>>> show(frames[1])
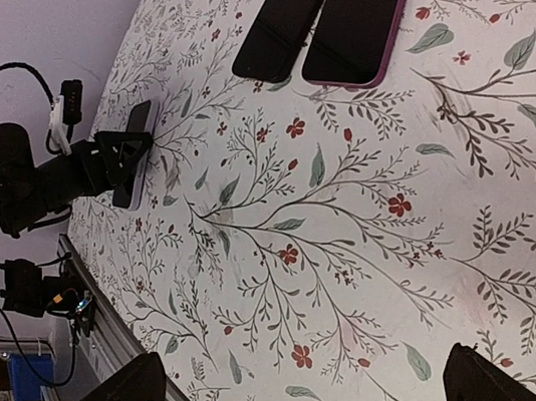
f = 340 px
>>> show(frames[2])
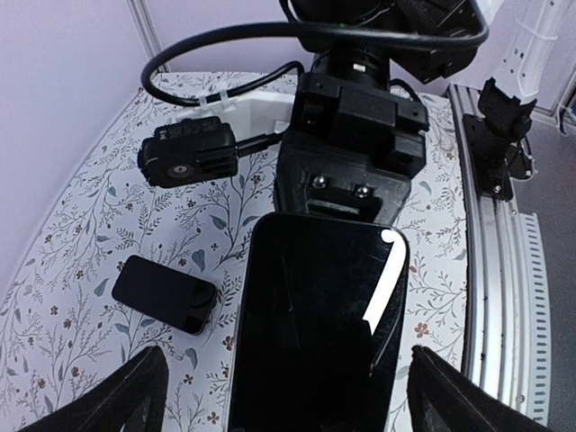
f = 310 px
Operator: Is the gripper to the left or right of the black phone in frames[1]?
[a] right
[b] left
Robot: [b] left
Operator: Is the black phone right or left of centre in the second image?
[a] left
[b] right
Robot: [a] left
